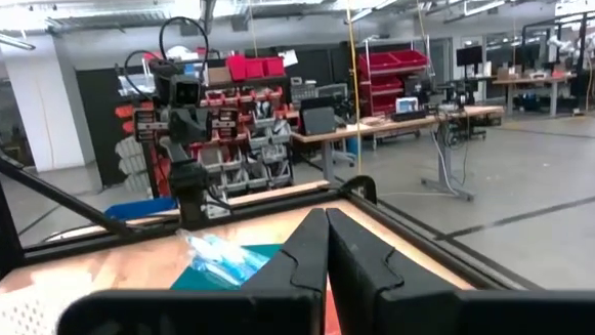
camera range to pixel (465,4) (meters):
5.3
pixel (269,59) camera depth (meters):
2.4
pixel (269,59) to pixel (139,42) straight line (meters):
3.4
farthest of pixel (398,202) and pixel (31,208):
pixel (31,208)
dist pixel (31,208) to pixel (465,4) (meters):
6.6
